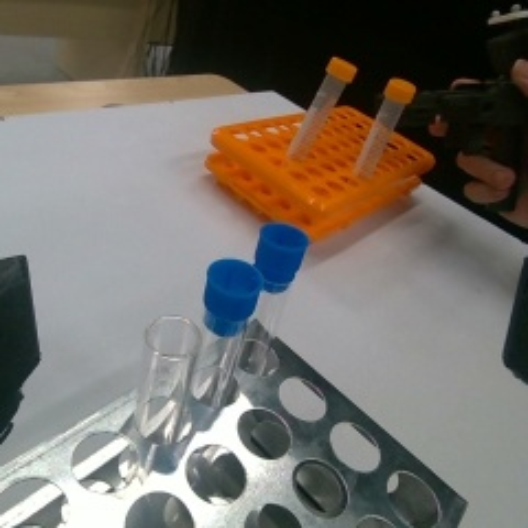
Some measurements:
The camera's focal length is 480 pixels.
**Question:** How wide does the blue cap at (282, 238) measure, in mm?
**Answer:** 15 mm

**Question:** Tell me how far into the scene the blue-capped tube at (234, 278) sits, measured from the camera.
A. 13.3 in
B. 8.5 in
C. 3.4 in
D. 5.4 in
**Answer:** D

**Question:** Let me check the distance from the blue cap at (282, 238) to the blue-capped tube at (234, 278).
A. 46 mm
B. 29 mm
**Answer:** B

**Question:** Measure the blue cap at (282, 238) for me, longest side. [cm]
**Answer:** 2.3 cm

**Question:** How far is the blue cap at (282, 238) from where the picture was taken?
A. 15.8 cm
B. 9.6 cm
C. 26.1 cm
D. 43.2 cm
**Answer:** A

